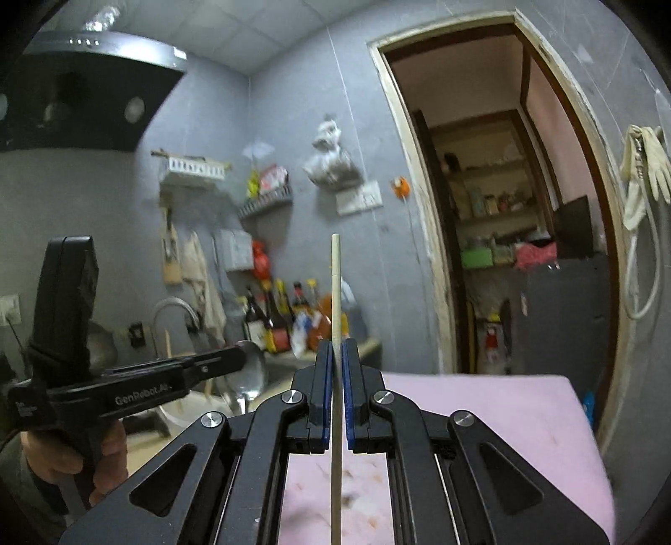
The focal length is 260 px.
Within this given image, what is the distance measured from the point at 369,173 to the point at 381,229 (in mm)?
211

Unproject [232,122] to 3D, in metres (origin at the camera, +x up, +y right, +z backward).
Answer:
(0.816, -0.522, -1.087)

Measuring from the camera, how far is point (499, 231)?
1.681m

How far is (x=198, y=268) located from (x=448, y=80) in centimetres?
222.9

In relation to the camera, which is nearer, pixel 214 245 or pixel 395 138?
pixel 395 138

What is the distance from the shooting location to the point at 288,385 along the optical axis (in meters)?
0.592

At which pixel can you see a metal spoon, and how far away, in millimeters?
(248, 375), 190 millimeters

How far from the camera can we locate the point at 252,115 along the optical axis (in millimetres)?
1170

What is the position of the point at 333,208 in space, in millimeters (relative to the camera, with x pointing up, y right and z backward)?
(271, 3, -952)

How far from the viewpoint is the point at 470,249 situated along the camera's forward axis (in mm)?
1753

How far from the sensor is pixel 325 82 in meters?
0.911

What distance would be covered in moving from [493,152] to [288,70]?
1.659 m

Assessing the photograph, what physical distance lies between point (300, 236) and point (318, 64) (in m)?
0.870

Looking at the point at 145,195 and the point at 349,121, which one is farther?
the point at 349,121

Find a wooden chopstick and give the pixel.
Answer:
(336, 285)

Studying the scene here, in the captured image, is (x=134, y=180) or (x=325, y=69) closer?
(x=134, y=180)

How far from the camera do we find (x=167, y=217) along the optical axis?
796mm

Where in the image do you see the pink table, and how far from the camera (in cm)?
(482, 403), 33.7 cm

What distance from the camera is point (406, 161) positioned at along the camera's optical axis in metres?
0.789

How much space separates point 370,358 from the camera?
91.9 cm
